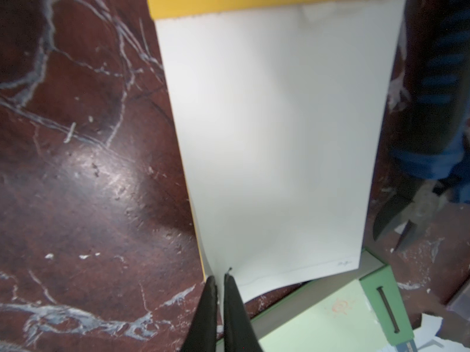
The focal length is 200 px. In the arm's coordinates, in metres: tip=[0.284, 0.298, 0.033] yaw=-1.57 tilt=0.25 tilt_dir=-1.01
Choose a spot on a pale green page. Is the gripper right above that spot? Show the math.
Pale green page: at (338, 325)
Going straight down, the gripper lands at: (220, 285)
Offset right in the image ~ 0.086 m
Offset up in the image ~ -0.058 m
Image right, in the arm's axes = (cos(yaw), sin(yaw)) = (cos(-1.57), sin(-1.57)) = (0.001, -1.000)
Image up, in the arm's axes = (-sin(yaw), cos(yaw)) = (1.000, 0.001)
Move = offset right * image right + offset up * image up = 0.086 * (0.001, -1.000) + (-0.058) * (1.000, 0.001) = (-0.058, -0.086) m
New position = tip + move = (0.284, 0.298) + (-0.058, -0.086) = (0.226, 0.212) m
Distance to move = sqrt((-0.058)**2 + (-0.086)**2) = 0.104 m
Lined up (within 0.02 m)? 0.104 >= 0.02, so no
